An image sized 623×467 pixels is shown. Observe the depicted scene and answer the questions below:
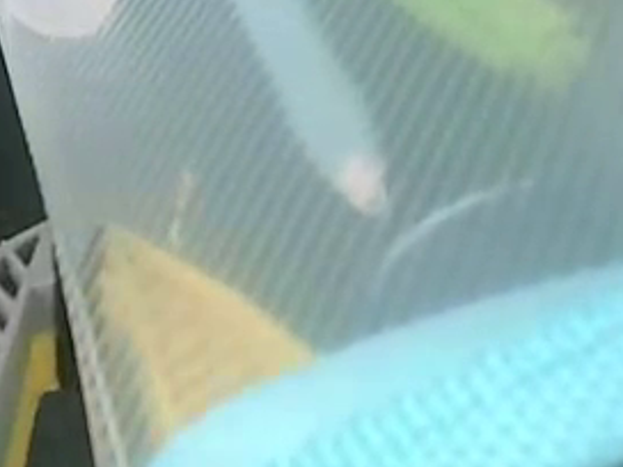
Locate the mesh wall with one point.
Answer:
(436,28)

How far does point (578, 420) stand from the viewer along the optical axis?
88 millimetres

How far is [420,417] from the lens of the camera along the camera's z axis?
3.52 inches

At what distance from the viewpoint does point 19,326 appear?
4.46 inches

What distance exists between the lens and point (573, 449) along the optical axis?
8.8cm

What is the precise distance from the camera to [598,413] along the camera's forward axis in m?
0.088
